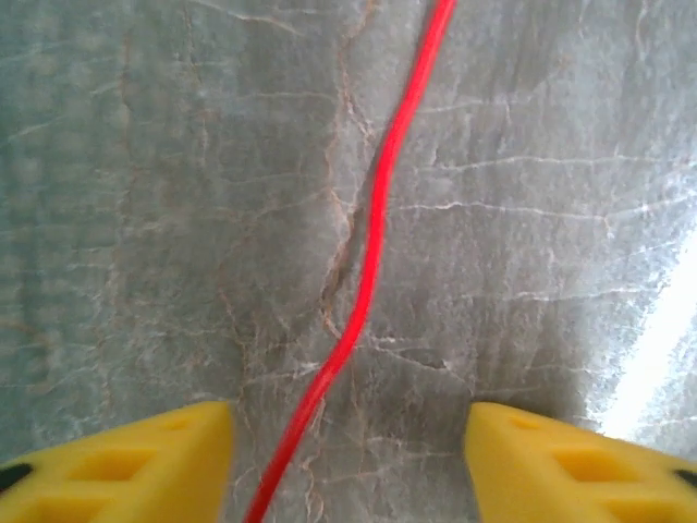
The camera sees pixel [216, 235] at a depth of 98 mm.
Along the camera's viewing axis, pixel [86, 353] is 112 mm out.
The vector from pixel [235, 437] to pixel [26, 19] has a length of 110 mm.
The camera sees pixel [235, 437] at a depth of 106 mm.
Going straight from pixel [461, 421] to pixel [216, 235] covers 69 mm.
